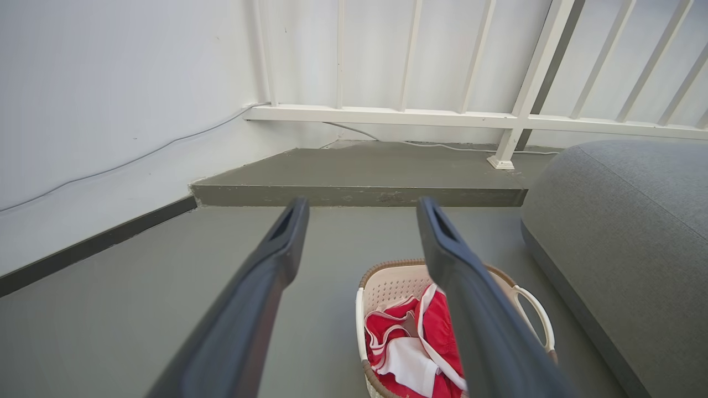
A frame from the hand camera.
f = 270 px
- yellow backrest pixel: no yellow backrest in this image
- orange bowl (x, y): no orange bowl visible
